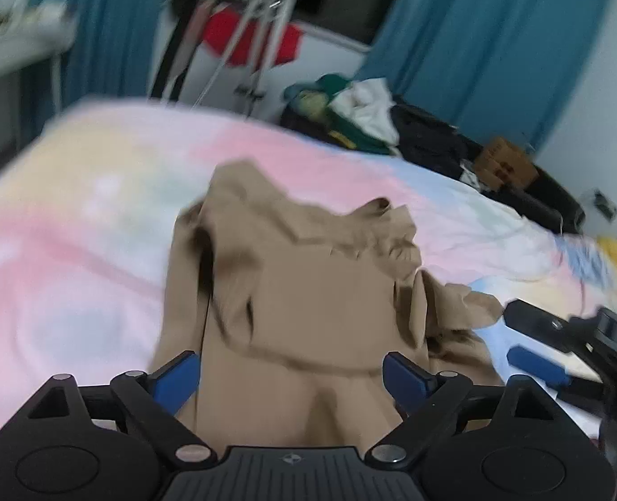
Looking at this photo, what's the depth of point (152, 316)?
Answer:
About 23.4 cm.
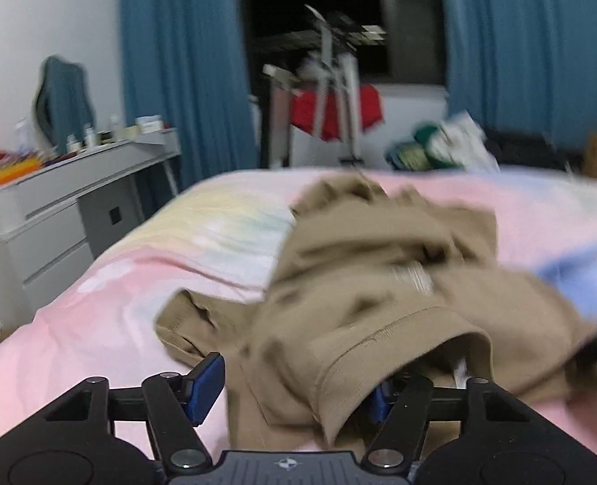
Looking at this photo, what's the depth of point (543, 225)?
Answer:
About 41.6 cm.
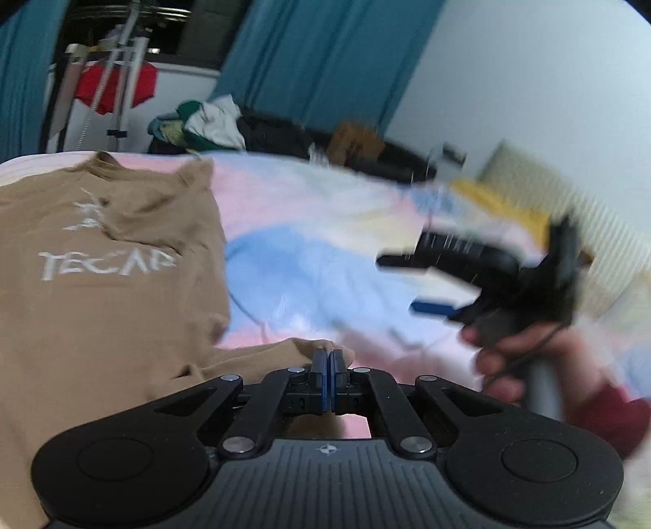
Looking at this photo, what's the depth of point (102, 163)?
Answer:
About 38.9 cm.
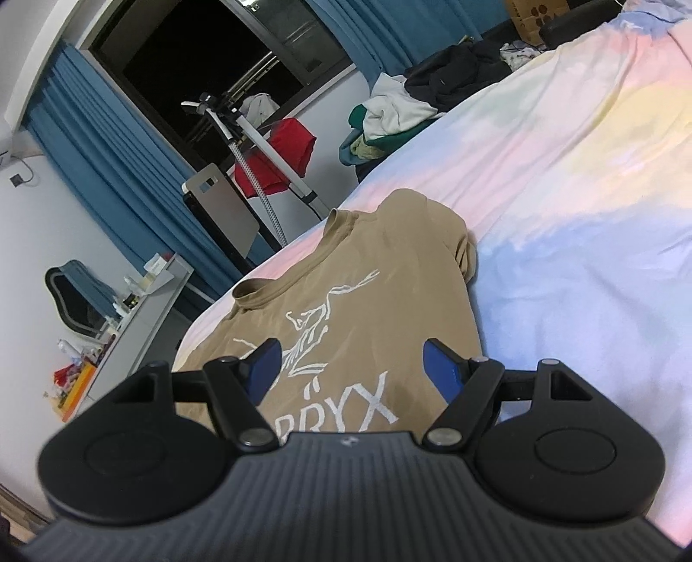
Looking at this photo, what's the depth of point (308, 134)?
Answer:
About 127.9 cm.
